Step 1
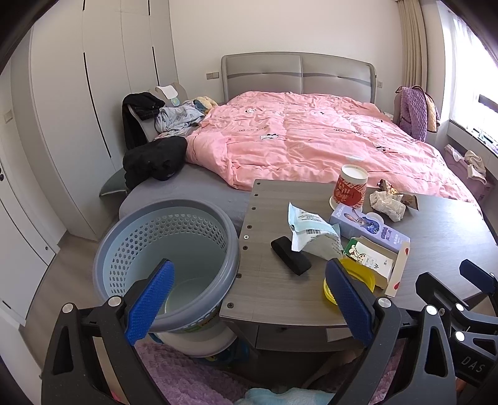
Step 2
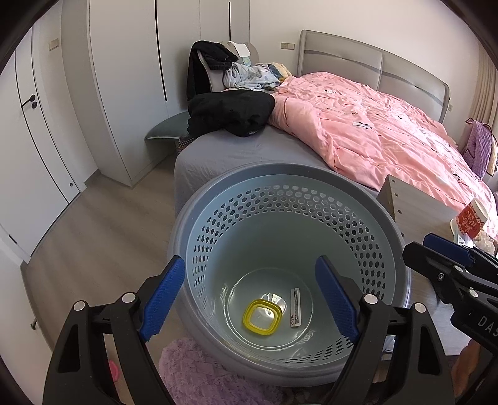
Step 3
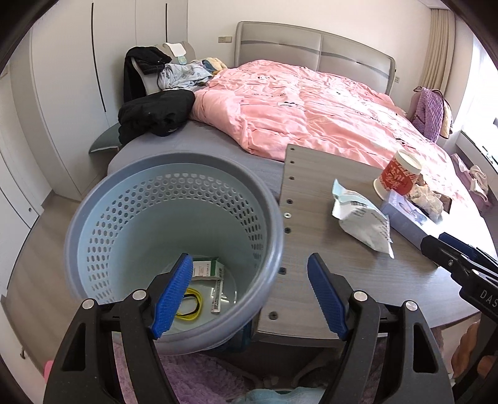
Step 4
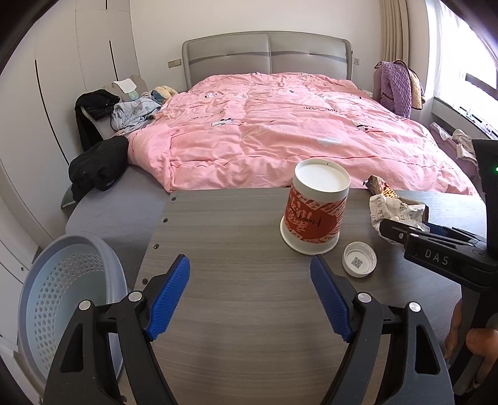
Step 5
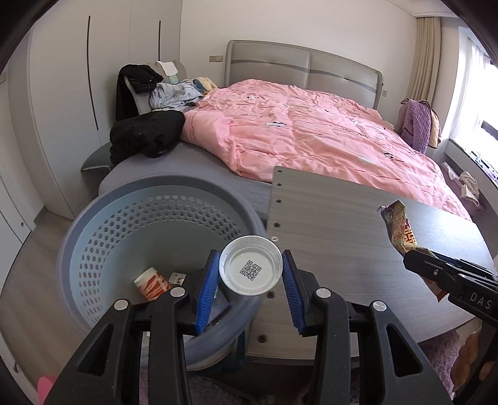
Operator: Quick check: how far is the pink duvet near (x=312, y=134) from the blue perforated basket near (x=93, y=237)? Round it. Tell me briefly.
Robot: Roughly 77 centimeters.
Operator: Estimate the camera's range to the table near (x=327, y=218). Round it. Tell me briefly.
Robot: About 26 centimeters.
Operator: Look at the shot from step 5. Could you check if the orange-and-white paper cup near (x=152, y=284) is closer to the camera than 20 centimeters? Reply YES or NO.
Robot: NO
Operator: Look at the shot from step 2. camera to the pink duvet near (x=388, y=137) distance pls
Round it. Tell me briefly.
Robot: 61 centimeters.
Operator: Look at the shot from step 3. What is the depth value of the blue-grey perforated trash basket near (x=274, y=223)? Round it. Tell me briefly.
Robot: It's roughly 19 centimeters from the lens.
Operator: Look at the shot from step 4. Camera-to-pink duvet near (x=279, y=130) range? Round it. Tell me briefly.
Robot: Its depth is about 57 centimeters.
